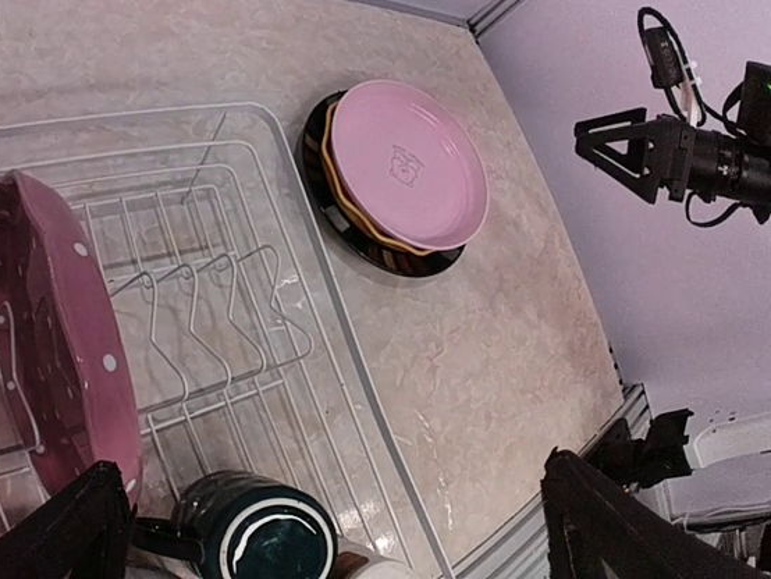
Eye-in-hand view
Is the dish rack seen at x=184, y=195 positioned on the right of my jaws? Answer: nope
Is the black plate seen at x=404, y=265 within a 30cm straight-line reach from the fingertips of the gripper? Answer: nope
